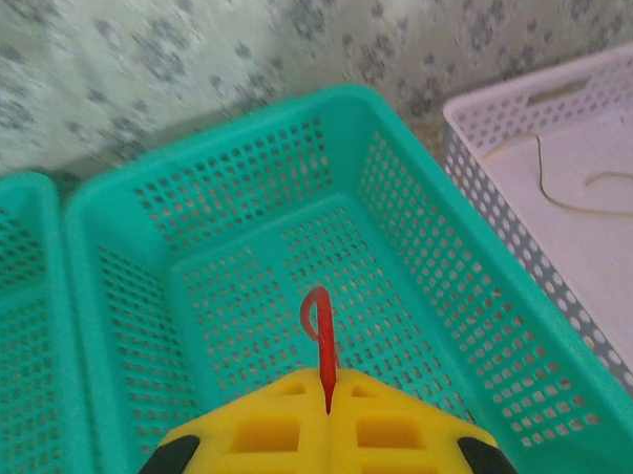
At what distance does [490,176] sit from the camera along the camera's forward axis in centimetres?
31.7

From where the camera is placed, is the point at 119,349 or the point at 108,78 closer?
the point at 119,349

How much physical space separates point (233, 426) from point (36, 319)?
393 millimetres

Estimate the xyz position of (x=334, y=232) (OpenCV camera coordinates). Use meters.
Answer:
(0.017, -0.005, 0.393)

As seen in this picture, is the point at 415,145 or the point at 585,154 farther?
the point at 585,154

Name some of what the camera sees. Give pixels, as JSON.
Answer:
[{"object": "lavender perforated basket", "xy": [507, 197]}, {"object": "single thin red cable", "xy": [319, 335]}]

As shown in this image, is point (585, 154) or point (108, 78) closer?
point (108, 78)

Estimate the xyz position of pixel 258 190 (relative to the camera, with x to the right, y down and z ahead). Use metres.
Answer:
(-0.053, -0.043, 0.378)

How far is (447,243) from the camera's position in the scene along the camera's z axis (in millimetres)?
294

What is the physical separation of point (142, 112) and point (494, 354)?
0.326m

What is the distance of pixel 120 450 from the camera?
21.8 cm

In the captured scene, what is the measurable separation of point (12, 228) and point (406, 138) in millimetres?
332

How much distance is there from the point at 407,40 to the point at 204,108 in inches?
7.57

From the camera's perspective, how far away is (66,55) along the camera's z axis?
281 millimetres

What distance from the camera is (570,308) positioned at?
10.82 inches

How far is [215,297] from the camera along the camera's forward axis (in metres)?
0.373

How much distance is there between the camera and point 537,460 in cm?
26.7

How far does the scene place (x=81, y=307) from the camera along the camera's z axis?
0.262 metres
